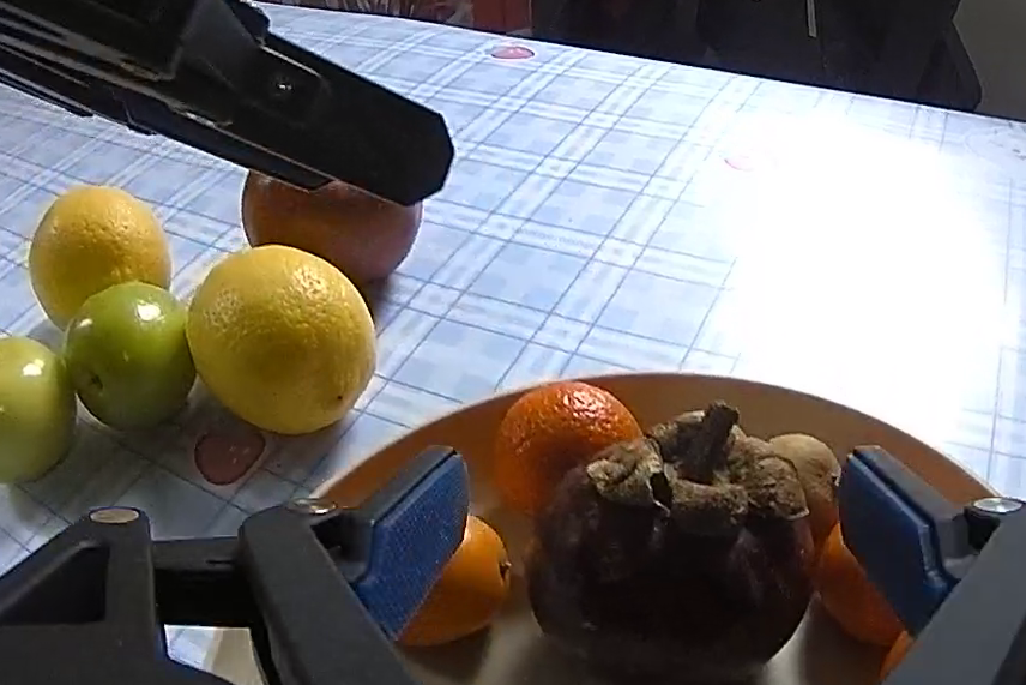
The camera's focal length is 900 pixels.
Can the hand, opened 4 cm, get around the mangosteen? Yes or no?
no
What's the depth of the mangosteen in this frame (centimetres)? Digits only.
16.2
